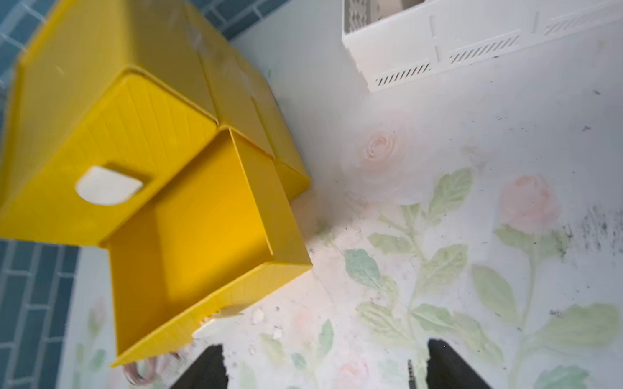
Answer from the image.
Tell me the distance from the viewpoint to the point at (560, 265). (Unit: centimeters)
It's 22.0 cm away.
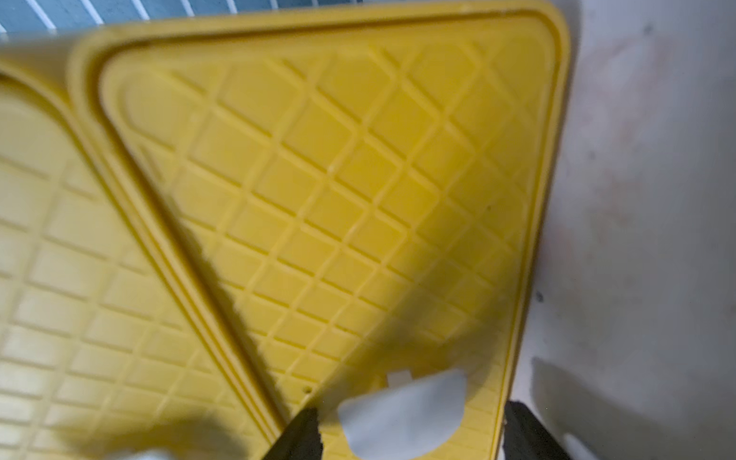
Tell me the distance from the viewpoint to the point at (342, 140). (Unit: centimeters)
It's 6.0 cm away.
